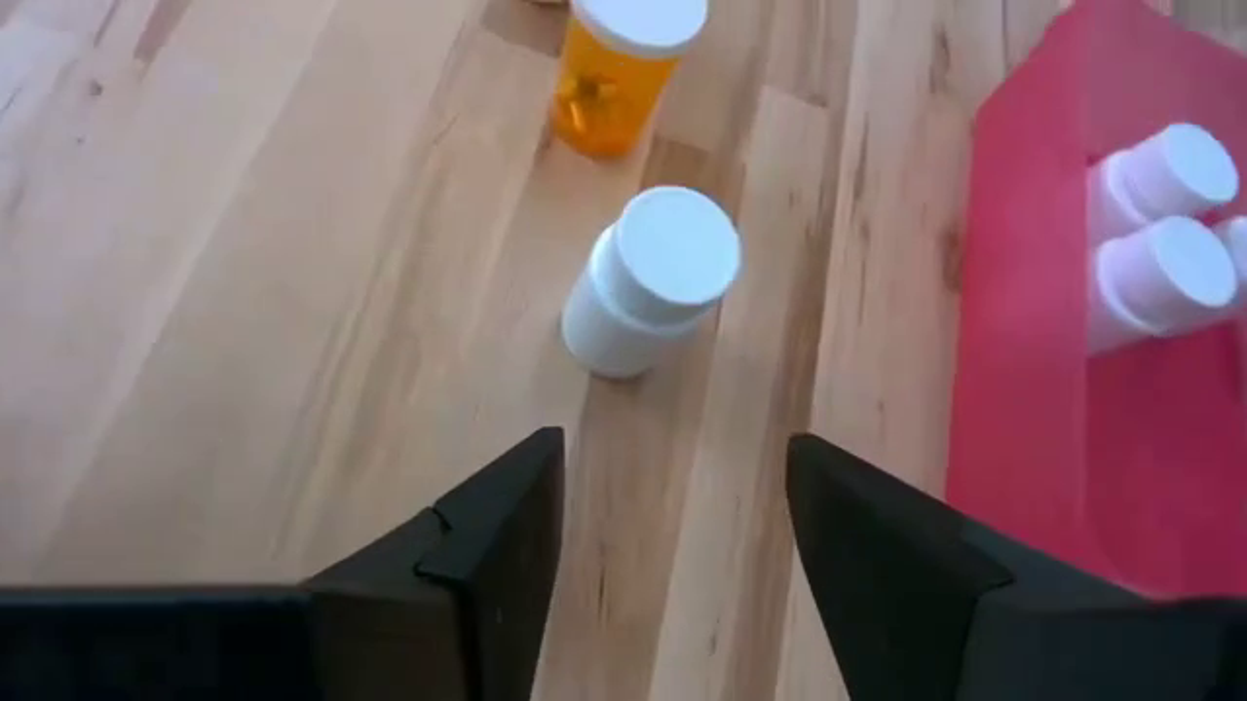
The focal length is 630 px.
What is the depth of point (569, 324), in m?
0.22
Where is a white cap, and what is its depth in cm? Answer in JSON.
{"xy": [651, 37], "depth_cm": 19.6}
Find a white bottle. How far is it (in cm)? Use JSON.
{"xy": [665, 259], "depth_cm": 16.8}
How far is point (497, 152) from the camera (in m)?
0.24
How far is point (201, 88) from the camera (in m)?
0.22
